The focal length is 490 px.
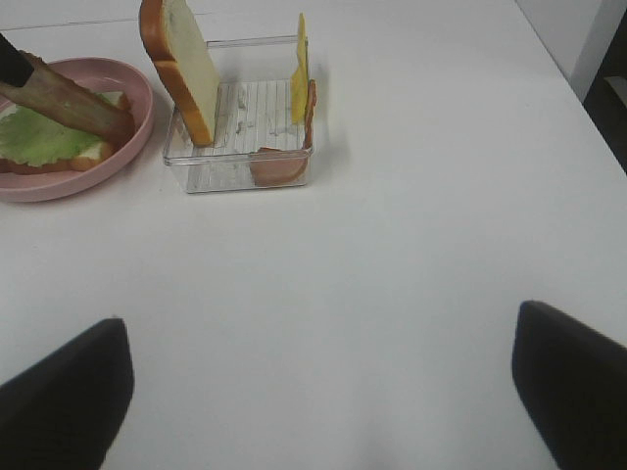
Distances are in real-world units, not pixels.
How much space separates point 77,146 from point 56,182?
5.1 cm

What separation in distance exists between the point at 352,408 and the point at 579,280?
200 mm

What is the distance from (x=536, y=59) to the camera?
56.1 cm

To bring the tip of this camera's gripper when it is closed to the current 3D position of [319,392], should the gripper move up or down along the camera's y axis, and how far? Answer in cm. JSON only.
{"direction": "down", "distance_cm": 8.7}

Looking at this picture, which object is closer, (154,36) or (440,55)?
(154,36)

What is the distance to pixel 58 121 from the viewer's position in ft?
1.510

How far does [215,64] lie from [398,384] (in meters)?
0.401

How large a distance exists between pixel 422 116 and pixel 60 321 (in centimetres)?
38.3

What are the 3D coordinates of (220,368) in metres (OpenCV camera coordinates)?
(-0.065, 0.107, 0.348)

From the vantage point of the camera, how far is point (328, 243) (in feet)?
1.355

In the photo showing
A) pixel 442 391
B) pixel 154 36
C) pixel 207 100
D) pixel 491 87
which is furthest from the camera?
pixel 491 87

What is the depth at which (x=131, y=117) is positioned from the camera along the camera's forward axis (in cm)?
52.0

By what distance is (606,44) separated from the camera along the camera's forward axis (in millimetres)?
493

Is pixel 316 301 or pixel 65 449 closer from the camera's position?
pixel 65 449

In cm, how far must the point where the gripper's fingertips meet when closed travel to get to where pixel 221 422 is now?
23.7

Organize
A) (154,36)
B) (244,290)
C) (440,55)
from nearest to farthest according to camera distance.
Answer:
(244,290) → (154,36) → (440,55)

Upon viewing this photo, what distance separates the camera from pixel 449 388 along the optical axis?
32.9cm

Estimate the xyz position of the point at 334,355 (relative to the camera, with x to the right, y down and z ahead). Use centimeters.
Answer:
(1.5, 9.9, 34.8)

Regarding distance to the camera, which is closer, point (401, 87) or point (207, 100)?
point (207, 100)

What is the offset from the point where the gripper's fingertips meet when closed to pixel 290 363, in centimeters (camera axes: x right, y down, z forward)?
(-1.6, 7.2, 22.6)

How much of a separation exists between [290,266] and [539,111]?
308 millimetres

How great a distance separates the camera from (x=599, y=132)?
480mm

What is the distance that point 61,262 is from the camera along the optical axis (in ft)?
1.365

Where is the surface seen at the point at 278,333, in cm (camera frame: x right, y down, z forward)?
(-2.6, 8.6, 36.2)

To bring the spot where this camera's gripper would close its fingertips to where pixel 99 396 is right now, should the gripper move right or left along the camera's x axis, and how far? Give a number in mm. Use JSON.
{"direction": "left", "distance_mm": 45}

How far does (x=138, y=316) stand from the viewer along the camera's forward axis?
0.379 metres

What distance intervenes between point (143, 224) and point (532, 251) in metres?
0.331
